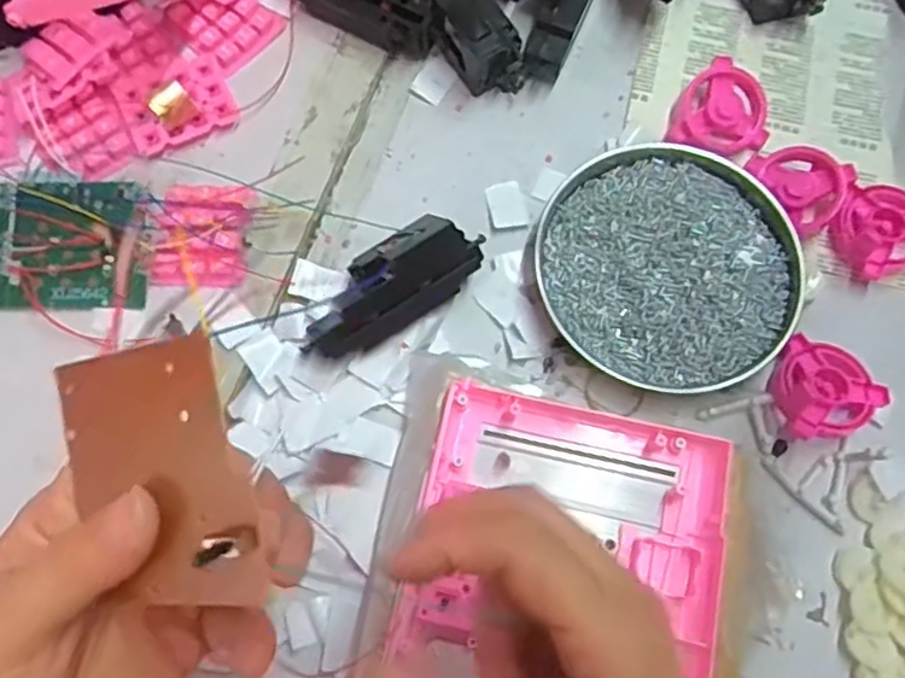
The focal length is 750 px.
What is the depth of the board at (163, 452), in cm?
21.1
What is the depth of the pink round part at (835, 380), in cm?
38.0
